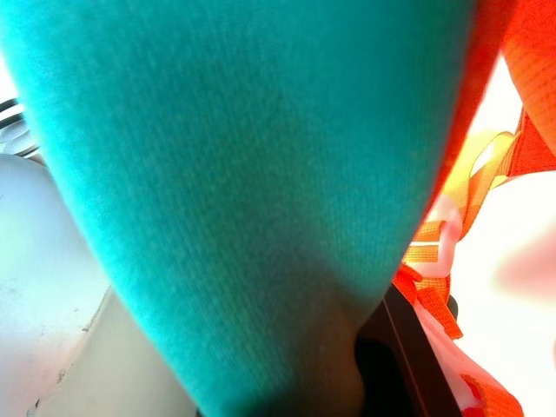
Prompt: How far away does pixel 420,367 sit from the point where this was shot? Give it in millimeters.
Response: roughly 59 mm

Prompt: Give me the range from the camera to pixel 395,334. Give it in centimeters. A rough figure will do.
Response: roughly 6 cm

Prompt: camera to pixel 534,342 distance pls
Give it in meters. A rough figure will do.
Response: roughly 0.22 m

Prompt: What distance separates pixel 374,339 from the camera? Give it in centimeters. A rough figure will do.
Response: roughly 6 cm

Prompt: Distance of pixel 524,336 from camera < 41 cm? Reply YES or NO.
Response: YES

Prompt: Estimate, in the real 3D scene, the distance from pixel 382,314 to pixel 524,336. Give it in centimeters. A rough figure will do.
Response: roughly 23 cm

